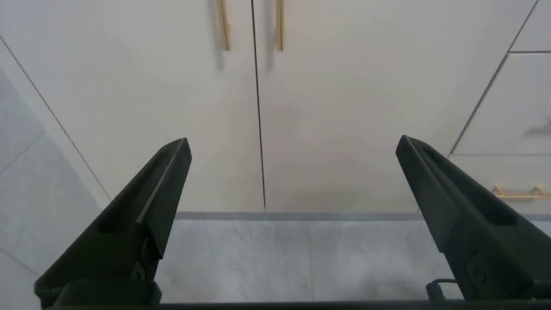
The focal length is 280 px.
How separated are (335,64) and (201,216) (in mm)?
575

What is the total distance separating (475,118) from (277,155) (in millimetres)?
371

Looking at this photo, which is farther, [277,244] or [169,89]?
[277,244]

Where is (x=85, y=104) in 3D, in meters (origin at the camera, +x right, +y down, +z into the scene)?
(-0.333, -0.094, 0.496)

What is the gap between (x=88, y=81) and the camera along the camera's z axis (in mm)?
464

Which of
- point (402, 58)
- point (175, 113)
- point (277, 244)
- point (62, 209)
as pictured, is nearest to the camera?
point (402, 58)

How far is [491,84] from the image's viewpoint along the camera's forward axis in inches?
18.08

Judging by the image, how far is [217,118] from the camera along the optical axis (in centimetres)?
50.8

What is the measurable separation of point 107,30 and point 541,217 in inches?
44.17

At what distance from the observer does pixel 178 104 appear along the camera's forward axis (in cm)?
48.9

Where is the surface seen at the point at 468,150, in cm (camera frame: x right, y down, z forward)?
(39.3, -1.4, 55.6)

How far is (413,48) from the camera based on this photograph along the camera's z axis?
0.417 meters

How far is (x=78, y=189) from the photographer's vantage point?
2.061ft

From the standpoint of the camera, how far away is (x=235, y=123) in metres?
0.515

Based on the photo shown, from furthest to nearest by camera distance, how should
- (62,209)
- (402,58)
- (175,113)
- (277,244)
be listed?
(277,244) > (62,209) > (175,113) > (402,58)

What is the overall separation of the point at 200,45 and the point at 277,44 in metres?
0.115

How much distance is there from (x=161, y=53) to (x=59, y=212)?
0.417 m

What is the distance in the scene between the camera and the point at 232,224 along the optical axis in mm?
802

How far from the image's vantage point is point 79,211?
0.633 m

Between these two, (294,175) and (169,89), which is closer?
(169,89)

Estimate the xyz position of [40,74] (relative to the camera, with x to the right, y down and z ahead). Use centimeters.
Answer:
(-38.1, -13.6, 45.8)

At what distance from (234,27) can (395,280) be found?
0.670 meters

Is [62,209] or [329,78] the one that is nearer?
[329,78]
